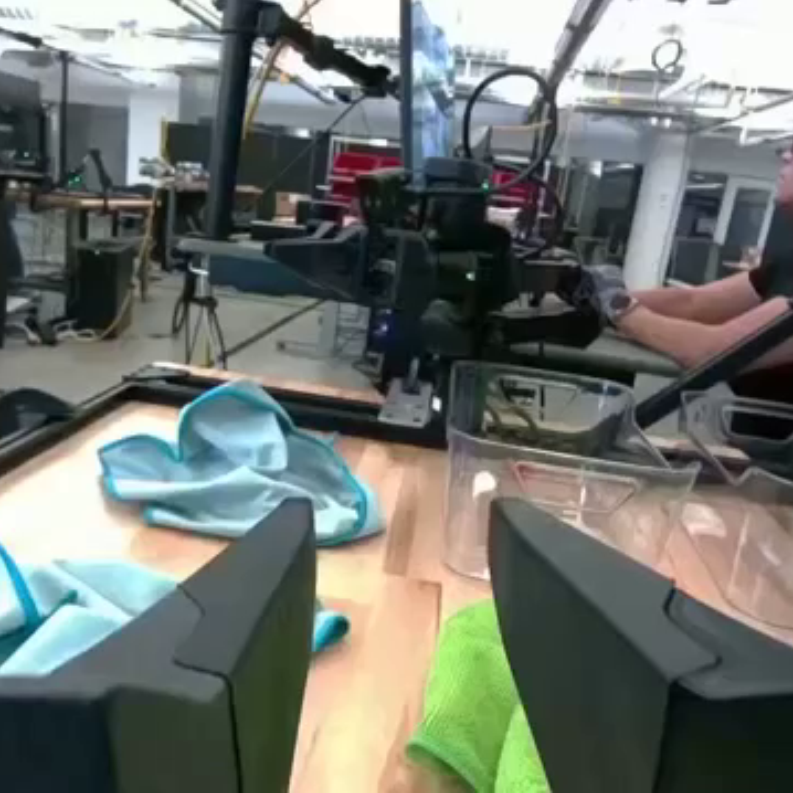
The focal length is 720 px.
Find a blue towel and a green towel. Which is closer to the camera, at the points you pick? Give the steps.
Blue towel: pixel (241, 462), depth ≈ 57.9 cm
Green towel: pixel (473, 741), depth ≈ 30.9 cm
Comparison: 30.9 < 57.9
Closer: green towel
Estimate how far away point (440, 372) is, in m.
0.784
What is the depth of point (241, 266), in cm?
115.3
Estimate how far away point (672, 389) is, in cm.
71.6
